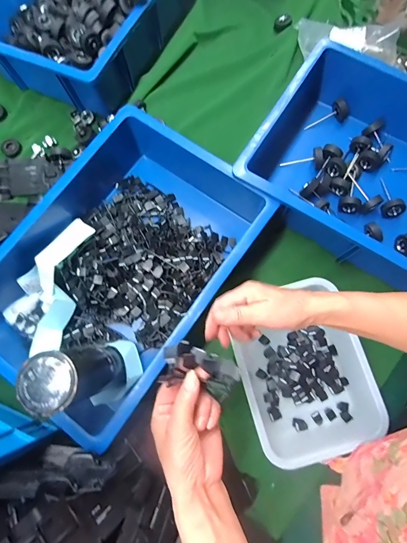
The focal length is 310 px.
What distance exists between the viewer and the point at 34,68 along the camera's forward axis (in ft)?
1.835

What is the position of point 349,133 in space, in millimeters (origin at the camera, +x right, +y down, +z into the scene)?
(295, -279, 625)

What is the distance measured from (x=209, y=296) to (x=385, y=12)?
0.709 metres

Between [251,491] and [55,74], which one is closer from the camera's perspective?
[251,491]

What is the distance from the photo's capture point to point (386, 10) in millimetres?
642

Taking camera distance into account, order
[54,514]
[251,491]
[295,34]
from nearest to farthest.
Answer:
1. [54,514]
2. [251,491]
3. [295,34]

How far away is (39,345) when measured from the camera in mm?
487

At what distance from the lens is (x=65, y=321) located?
51.4 cm

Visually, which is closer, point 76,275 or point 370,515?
point 370,515

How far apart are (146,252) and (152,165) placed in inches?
7.70

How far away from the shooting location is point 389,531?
0.824 feet

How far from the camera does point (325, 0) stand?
696 mm

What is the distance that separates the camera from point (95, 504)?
36.3 centimetres

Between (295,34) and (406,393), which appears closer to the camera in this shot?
(406,393)

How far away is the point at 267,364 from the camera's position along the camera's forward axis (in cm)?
52.1

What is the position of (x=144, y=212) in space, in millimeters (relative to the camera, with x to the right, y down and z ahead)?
(-111, -112, 581)

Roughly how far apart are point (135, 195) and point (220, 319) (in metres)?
0.357

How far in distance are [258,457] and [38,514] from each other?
30.8 centimetres

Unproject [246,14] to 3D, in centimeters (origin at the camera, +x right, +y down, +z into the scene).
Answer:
(9.7, -57.8, 69.3)

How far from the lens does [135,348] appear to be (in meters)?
0.518

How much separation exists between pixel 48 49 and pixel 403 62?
73.1cm

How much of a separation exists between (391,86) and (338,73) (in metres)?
0.093

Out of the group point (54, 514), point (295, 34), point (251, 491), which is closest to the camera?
point (54, 514)
